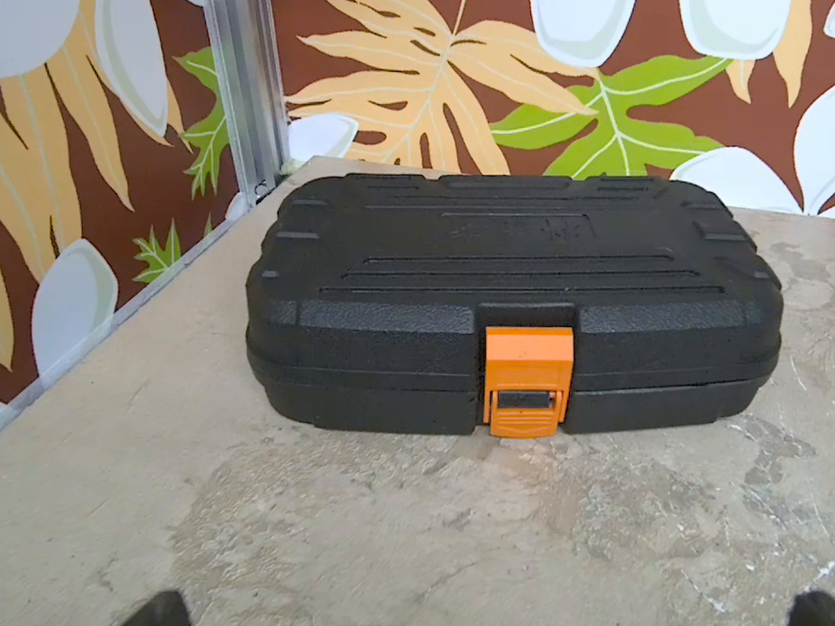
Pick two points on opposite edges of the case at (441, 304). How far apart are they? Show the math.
Physical size: about 22.6 cm
Opposite edges: (248, 302), (781, 308)
Size in pixels = sqrt((781 - 248)^2 + (308 - 302)^2) = 533 px
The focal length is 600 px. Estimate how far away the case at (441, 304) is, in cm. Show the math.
Distance from the camera = focal length * physical size / size in pixels = 600 * 22.6 / 533 = 25.4 cm
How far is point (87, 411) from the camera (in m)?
0.283
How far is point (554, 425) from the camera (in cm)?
26.8
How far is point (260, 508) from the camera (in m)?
0.245
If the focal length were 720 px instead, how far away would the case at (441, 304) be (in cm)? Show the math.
Distance from the camera = focal length * physical size / size in pixels = 720 * 22.6 / 533 = 30.5 cm
